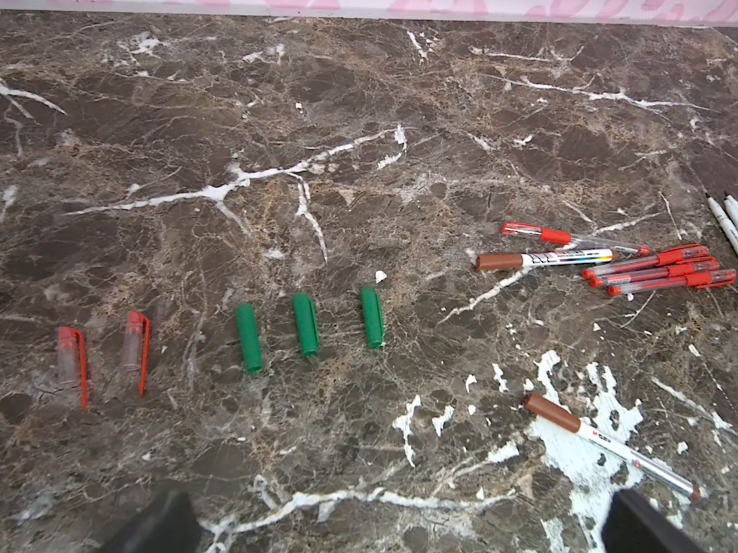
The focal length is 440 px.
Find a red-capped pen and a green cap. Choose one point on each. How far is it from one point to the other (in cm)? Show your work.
Red-capped pen: pixel (556, 236), depth ≈ 39.5 cm
Green cap: pixel (305, 312), depth ≈ 30.9 cm
Difference across the image ≈ 21.7 cm
Depth difference = 39.5 − 30.9 = 8.6 cm
Straight-line distance = √(difference across the image² + depth difference²) = √(21.7² + 8.6²) = 23.3 cm
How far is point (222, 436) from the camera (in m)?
0.273
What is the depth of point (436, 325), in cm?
33.9
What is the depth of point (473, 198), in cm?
40.3
